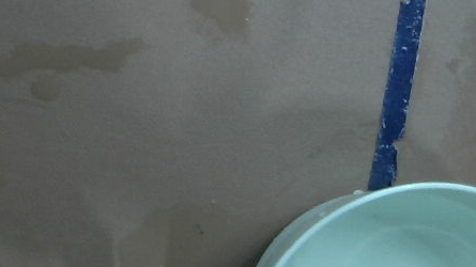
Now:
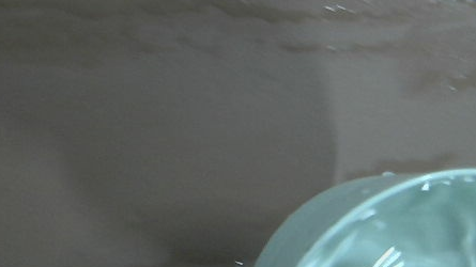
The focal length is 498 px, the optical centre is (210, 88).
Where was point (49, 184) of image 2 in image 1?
out of view
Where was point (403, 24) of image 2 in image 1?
out of view
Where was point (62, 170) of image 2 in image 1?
out of view
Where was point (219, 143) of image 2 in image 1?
out of view
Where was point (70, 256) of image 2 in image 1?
out of view
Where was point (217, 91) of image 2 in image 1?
out of view
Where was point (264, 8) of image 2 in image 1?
out of view
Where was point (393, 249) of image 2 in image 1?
out of view
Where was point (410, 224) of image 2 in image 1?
out of view
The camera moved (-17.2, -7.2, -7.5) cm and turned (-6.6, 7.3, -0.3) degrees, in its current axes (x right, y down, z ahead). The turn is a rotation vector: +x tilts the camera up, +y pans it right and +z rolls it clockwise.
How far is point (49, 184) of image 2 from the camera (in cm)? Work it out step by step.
In image 1: out of view, so can't triangulate
Depth by eye ≈ 20.6 cm
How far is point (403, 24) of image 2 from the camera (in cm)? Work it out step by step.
In image 1: out of view, so can't triangulate
Depth by eye ≈ 23.9 cm
